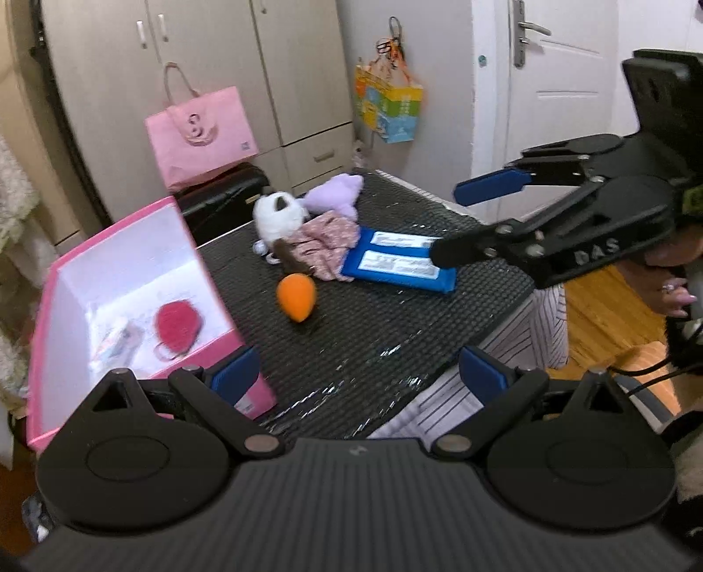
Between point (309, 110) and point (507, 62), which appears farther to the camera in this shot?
point (309, 110)

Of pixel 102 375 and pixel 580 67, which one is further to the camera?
pixel 580 67

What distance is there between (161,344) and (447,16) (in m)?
0.975

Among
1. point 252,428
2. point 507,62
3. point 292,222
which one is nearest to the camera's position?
point 252,428

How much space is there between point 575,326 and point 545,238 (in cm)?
118.7

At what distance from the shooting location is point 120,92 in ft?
2.349

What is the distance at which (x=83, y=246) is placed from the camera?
32.3 centimetres

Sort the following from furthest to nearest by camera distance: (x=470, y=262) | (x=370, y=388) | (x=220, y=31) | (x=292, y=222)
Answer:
(x=220, y=31) → (x=292, y=222) → (x=370, y=388) → (x=470, y=262)

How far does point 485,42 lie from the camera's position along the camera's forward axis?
2.161 feet

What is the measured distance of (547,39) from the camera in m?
0.714

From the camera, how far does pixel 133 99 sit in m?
0.759

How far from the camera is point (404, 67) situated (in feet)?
2.912

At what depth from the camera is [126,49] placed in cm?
64.8

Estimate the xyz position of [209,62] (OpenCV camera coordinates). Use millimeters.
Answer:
(-486, -699, 851)

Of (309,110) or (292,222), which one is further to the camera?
(309,110)

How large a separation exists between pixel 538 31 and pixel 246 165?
3.386ft

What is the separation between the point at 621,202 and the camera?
0.108m

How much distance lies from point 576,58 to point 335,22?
941 mm

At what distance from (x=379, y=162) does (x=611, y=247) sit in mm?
1312

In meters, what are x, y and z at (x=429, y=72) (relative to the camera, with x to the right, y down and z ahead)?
(0.225, -0.599, 0.838)

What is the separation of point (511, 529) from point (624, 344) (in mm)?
1347

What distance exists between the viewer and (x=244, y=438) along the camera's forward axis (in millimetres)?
62

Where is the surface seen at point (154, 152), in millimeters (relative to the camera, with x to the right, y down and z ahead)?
(-625, -371, 832)
